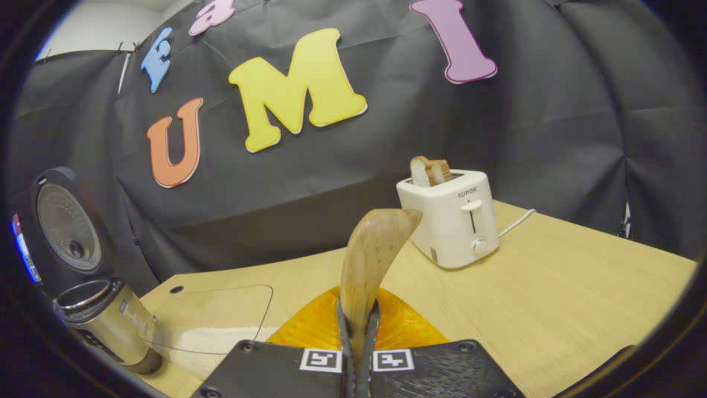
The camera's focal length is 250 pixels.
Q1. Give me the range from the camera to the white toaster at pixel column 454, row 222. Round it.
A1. roughly 37 cm

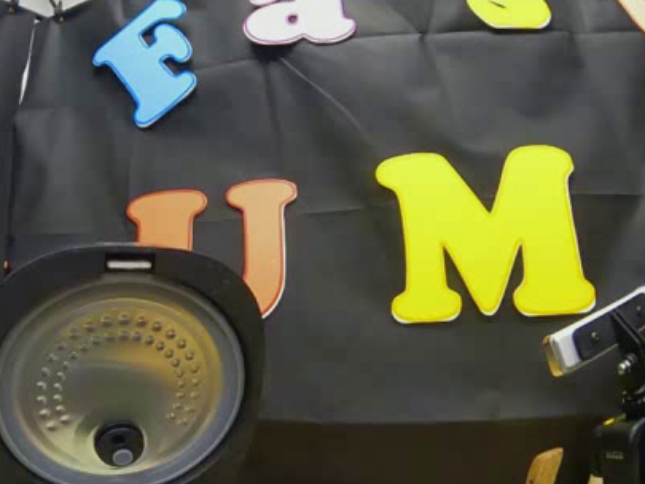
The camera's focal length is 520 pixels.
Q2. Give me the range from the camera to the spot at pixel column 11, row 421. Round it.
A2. roughly 27 cm

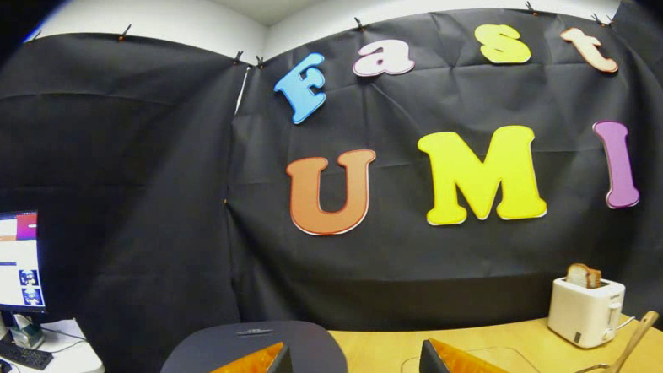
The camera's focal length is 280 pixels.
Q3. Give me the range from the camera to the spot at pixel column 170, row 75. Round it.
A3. roughly 86 cm

